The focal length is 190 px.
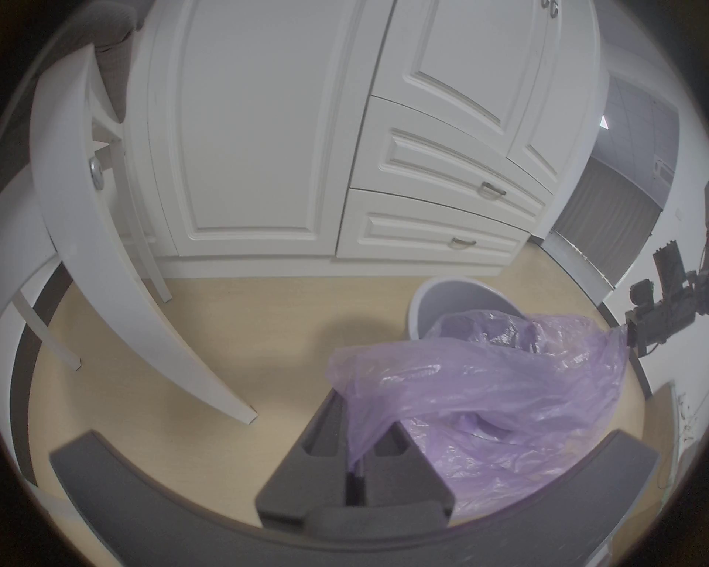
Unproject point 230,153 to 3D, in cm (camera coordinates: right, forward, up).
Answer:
(-22.2, 26.3, 23.4)

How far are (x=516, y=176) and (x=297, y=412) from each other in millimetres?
799

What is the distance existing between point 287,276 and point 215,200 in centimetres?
26.7

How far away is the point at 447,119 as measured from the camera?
292 millimetres

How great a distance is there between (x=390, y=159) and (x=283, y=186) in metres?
0.220

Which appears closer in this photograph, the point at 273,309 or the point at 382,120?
the point at 382,120

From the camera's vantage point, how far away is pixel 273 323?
40.9 centimetres

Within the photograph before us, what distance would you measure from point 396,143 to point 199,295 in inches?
22.55

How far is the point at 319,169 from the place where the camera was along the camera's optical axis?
0.330 metres

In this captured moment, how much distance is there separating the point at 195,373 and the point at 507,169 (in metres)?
0.724

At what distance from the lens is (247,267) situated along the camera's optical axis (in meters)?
0.461

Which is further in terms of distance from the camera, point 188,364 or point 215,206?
point 215,206

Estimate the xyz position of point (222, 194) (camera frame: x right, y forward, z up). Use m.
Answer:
(-0.261, 0.312, 0.177)

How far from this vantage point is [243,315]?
40.3cm

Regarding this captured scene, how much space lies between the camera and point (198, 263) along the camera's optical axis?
41.0 cm

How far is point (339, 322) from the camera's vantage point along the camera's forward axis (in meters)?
0.451

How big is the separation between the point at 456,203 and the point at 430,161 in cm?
14.6

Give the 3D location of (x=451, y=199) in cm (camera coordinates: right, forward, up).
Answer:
(24.8, 43.5, 21.8)

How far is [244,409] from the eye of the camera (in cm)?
21.4

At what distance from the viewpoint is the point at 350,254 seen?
497 millimetres

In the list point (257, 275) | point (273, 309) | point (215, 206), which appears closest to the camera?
point (215, 206)

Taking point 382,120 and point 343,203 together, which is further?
point 343,203

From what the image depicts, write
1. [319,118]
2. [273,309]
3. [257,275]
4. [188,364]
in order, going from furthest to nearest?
1. [257,275]
2. [273,309]
3. [319,118]
4. [188,364]
